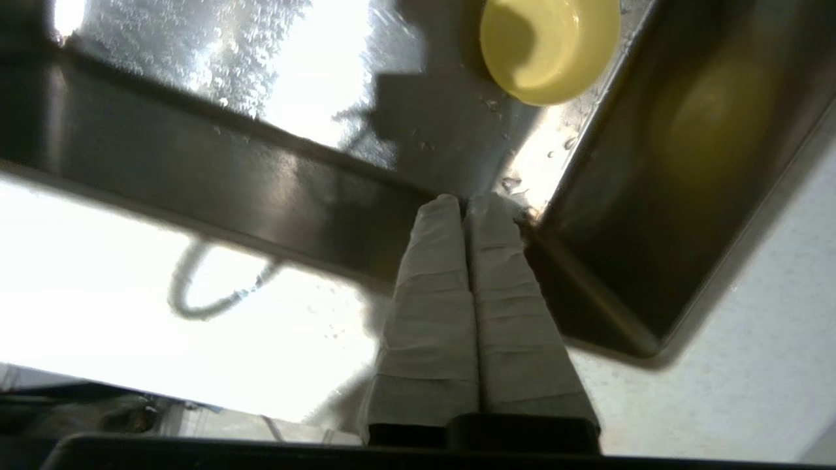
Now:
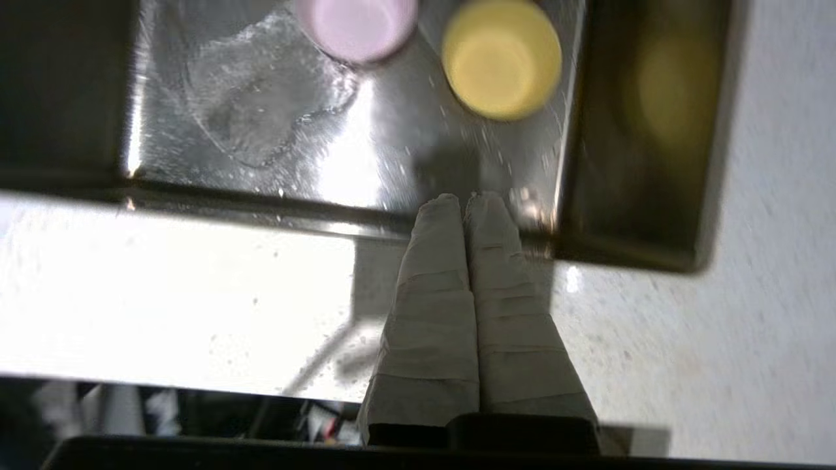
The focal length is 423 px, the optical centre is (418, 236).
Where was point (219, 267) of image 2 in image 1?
[173, 269]
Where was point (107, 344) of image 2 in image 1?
[22, 325]
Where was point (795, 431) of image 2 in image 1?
out of view
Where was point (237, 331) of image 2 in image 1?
[186, 337]
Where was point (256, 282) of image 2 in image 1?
[215, 293]
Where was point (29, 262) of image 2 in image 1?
out of view
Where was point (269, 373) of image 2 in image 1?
[217, 381]
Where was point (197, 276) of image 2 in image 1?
[144, 273]
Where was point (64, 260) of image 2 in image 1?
out of view
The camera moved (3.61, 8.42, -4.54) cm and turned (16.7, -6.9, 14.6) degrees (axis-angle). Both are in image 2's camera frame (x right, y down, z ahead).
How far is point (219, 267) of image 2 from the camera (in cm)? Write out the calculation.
In image 1: (173, 269)
Lens distortion: small
Without the rotation = (173, 269) rotated by (-16.7, 6.9, -14.6) degrees = (251, 451)
Parallax in y = 451 - 267 = 184 px
Pixels from centre = 451 - 236 = 215 px
Depth = (focal length * move down - pixels from centre * move ahead) / parallax = (423 * 8.42 - 215 * (-4.54)) / 184 = (3561.66 - (-976.1)) / 184 = 4537.76 / 184 = 24.7 cm
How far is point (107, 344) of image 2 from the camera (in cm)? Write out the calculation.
In image 1: (22, 325)
Lens distortion: small
Without the rotation = (22, 325) rotated by (-16.7, 6.9, -14.6) degrees = (112, 548)
Parallax in y = 548 - 344 = 204 px
Pixels from centre = 548 - 236 = 312 px
Depth = (focal length * move down - pixels from centre * move ahead) / parallax = (423 * 8.42 - 312 * (-4.54)) / 204 = (3561.66 - (-1416.48)) / 204 = 4978.14 / 204 = 24.4 cm
